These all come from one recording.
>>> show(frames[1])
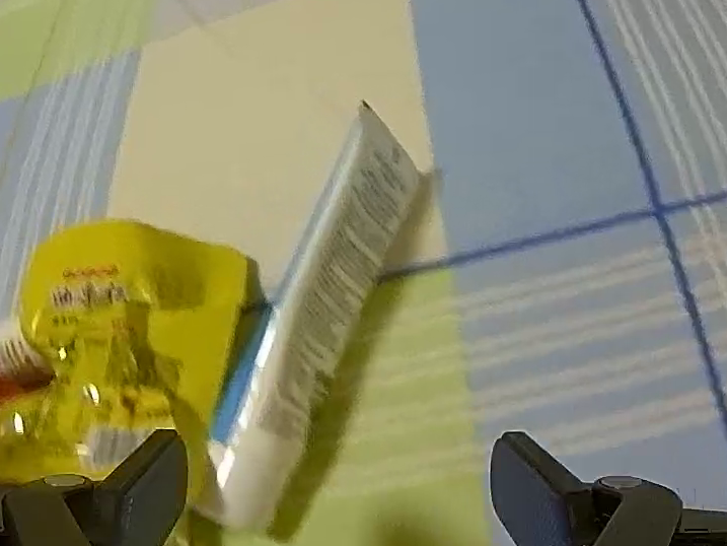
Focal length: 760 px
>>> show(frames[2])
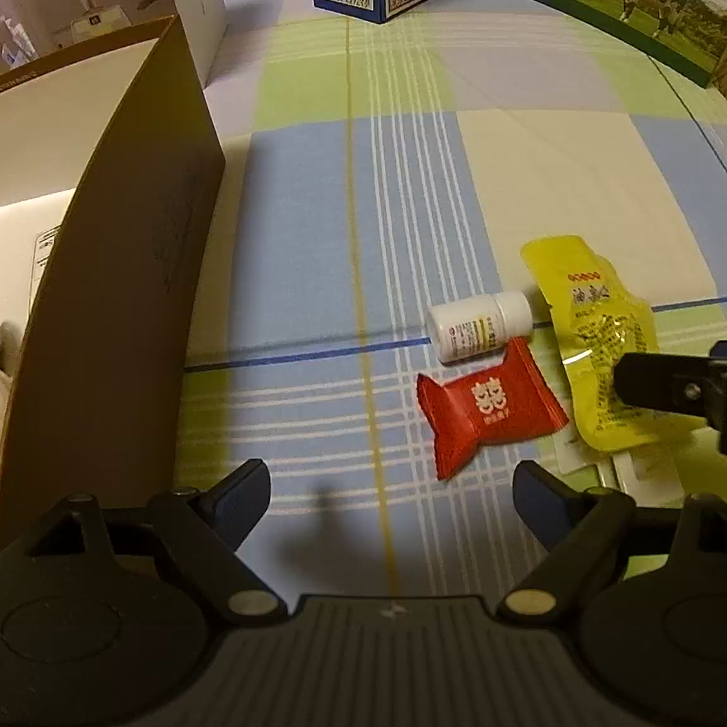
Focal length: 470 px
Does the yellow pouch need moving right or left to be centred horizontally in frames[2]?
left

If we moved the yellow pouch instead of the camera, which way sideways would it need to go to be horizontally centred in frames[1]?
right

